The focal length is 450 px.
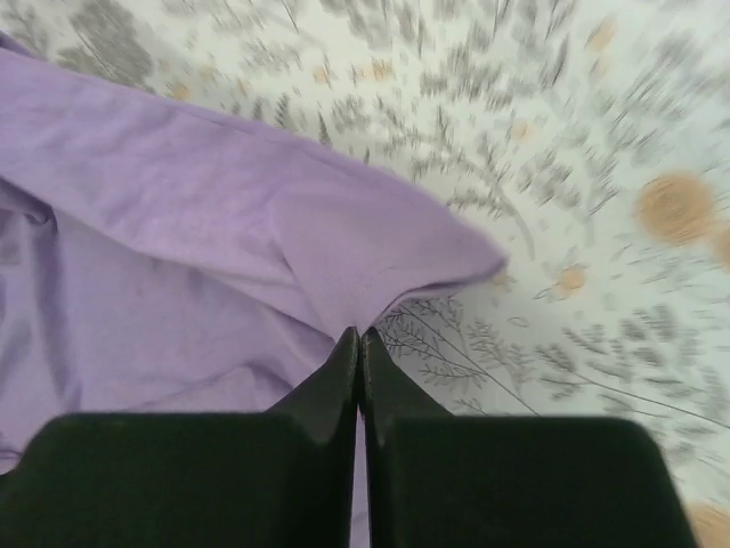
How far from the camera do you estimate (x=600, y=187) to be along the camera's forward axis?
0.841 ft

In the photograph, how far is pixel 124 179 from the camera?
233 mm

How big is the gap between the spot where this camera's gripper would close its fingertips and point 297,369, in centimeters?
11.7

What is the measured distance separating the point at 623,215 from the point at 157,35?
13.59 inches

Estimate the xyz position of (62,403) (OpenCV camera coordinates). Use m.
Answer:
(-0.231, 0.095, 0.337)

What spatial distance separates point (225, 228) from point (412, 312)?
12.4 centimetres

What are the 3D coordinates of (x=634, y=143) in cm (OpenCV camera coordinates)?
(15.3, -7.7, 25.2)

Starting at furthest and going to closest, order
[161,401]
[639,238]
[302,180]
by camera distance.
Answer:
1. [161,401]
2. [639,238]
3. [302,180]

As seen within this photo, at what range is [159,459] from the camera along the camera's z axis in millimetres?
32

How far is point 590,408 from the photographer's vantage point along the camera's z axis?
0.846 ft

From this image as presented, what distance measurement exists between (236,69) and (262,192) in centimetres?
14.4

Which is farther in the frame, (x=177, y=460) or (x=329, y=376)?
(x=329, y=376)

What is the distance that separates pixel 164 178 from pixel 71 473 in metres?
0.23

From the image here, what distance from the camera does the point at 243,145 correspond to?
225 millimetres

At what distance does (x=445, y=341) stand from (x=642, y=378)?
112 mm

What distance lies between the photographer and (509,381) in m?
0.27

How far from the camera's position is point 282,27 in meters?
0.31

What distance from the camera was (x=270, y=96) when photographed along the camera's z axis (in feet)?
1.01

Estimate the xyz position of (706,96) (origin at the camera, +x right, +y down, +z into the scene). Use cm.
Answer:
(18.7, -10.0, 24.3)

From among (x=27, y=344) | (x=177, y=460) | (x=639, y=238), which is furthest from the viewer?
(x=27, y=344)

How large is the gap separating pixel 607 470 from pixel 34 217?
0.40 meters

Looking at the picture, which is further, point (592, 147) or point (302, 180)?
point (592, 147)

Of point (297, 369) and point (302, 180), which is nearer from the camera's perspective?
point (302, 180)

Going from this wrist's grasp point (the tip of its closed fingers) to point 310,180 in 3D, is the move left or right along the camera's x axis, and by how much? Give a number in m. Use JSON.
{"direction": "left", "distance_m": 0.026}

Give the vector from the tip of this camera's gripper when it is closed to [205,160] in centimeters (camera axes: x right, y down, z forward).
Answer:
(-7.9, -7.9, 7.7)

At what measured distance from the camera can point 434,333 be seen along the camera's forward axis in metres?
0.28

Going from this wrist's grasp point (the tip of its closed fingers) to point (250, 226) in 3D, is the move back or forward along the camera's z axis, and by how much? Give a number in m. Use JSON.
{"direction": "forward", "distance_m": 0.076}
